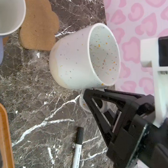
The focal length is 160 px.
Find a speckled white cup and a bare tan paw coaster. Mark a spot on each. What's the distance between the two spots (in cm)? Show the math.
Speckled white cup: pixel (85, 56), depth ~ 21.1 cm
Bare tan paw coaster: pixel (41, 23), depth ~ 36.4 cm
Offset in the image plane ~ 11.8 cm
Depth offset = 36.4 - 21.1 = 15.3 cm
Distance = sqrt(offset in the image plane**2 + depth offset**2) = sqrt(11.8**2 + 15.3**2) = 19.3 cm
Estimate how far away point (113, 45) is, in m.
0.27
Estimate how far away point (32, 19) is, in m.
0.35
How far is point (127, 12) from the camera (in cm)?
59.2
